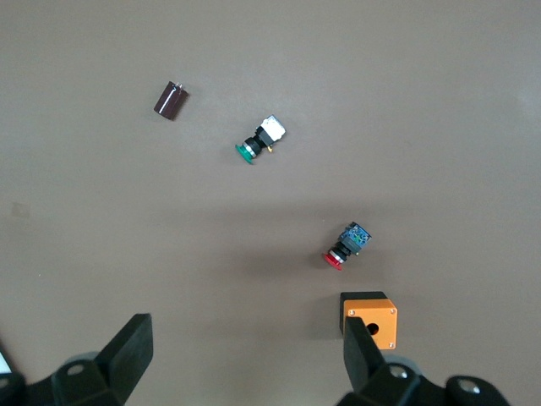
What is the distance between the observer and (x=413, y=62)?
50.8cm

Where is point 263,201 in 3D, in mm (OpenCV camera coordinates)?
(-15, -4, 544)

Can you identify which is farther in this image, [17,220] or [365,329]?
[17,220]

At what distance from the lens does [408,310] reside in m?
0.574

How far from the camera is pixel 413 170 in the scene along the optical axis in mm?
535

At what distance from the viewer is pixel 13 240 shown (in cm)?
55.5

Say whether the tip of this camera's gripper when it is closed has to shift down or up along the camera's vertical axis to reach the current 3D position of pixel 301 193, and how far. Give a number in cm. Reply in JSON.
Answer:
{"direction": "up", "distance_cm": 7.8}

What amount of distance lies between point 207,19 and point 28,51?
28.5 cm

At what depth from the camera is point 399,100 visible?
1.697 ft

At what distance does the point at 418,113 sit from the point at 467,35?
136 mm

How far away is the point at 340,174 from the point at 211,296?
30.3cm

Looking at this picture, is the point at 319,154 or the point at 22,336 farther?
the point at 22,336

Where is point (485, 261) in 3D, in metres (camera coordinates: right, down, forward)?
(0.368, 0.099, 0.559)

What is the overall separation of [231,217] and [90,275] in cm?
26.9

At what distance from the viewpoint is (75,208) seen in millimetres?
546

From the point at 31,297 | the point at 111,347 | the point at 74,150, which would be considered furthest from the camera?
the point at 31,297

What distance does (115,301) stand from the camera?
1.878ft

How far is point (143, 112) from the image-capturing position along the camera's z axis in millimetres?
521

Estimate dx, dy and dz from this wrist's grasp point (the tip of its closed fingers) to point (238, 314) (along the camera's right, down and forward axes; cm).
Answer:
(-4.9, 13.4, 41.2)

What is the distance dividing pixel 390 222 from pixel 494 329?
0.911 feet

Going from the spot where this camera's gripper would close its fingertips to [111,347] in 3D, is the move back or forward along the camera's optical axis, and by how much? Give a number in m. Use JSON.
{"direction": "back", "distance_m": 0.043}

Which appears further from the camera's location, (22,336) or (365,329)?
(22,336)

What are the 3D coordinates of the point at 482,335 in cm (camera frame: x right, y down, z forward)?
(37.6, 23.5, 58.0)

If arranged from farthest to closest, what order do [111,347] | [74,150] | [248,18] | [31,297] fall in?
[31,297]
[74,150]
[248,18]
[111,347]

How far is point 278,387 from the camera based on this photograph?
59.8cm

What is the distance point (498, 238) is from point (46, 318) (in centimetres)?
80.3

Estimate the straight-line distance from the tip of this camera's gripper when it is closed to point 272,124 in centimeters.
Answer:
38.0
